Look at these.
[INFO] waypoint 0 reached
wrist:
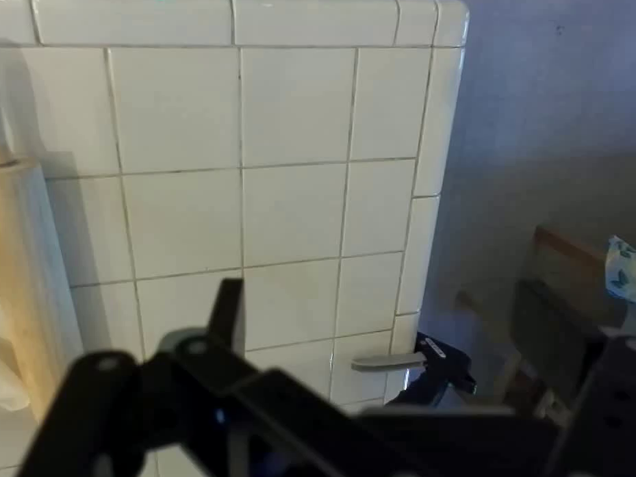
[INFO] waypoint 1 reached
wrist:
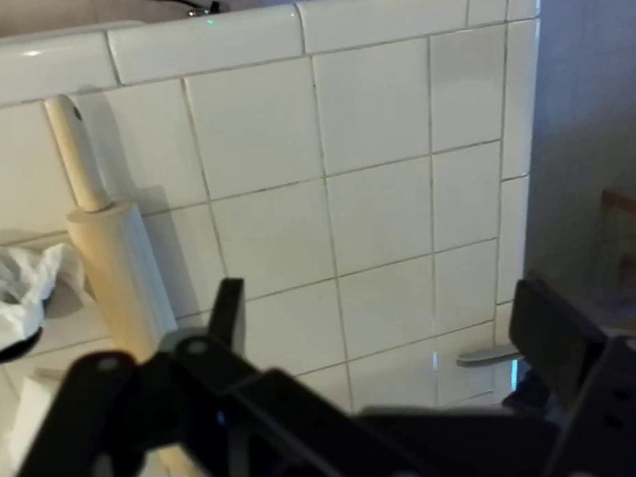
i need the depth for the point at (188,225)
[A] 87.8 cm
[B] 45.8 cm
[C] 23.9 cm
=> B
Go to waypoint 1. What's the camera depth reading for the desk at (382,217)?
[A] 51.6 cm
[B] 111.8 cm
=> A
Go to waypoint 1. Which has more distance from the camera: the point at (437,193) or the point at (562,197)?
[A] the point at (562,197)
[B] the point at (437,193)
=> A
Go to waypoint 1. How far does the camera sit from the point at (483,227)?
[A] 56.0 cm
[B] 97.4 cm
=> A
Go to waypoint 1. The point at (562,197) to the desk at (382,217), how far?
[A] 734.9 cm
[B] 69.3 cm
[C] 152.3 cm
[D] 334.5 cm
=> C
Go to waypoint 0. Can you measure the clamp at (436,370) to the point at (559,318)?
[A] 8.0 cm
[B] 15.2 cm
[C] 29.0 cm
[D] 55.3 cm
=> D
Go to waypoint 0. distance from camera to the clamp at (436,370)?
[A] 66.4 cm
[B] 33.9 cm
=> A
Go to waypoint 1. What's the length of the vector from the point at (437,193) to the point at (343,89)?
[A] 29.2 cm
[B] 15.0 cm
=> B
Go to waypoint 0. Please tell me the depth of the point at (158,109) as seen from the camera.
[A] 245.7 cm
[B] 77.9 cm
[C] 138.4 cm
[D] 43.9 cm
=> D
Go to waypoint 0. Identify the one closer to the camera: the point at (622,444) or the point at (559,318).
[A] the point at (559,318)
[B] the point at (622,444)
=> B
